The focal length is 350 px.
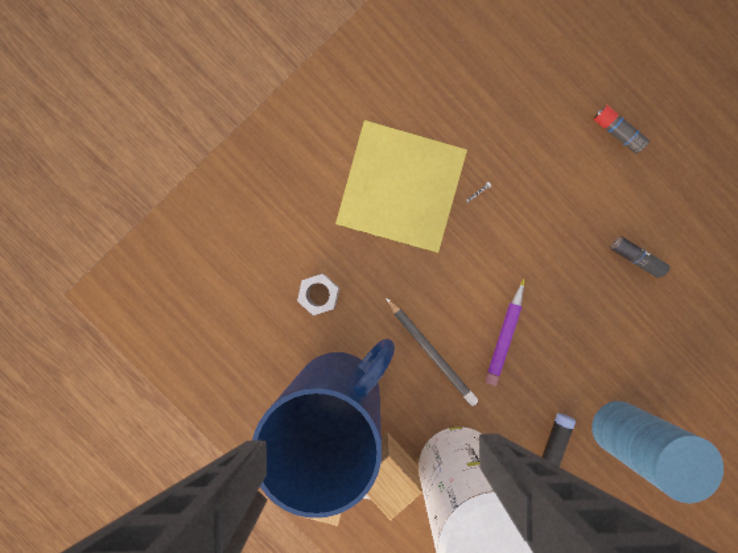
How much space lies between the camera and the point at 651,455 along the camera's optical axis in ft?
0.81

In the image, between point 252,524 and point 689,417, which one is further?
point 252,524

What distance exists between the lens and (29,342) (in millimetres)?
1028

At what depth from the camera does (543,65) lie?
32.5 cm

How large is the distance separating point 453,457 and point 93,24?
1.42m

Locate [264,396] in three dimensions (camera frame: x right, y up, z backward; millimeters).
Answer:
(-96, -111, -323)

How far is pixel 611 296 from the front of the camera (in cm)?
31.8

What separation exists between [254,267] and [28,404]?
1173 millimetres

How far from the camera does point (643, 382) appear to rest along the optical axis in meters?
0.32

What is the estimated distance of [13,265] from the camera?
1034mm

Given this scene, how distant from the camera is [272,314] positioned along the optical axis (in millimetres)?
324

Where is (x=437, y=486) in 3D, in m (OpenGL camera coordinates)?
(0.050, -0.153, -0.248)

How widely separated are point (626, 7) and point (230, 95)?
0.98 meters

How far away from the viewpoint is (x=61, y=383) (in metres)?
1.02

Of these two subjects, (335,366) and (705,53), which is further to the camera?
(705,53)

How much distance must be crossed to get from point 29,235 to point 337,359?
47.49 inches
